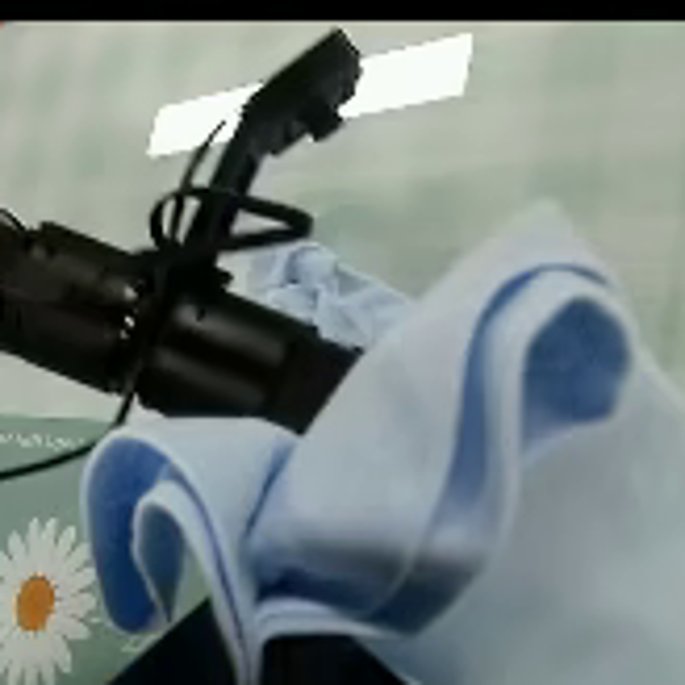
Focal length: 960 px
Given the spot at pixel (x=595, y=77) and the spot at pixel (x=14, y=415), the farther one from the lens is the spot at pixel (x=14, y=415).
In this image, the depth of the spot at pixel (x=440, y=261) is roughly 53.7 centimeters.
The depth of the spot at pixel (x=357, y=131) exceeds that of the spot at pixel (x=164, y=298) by 17.8 centimeters.
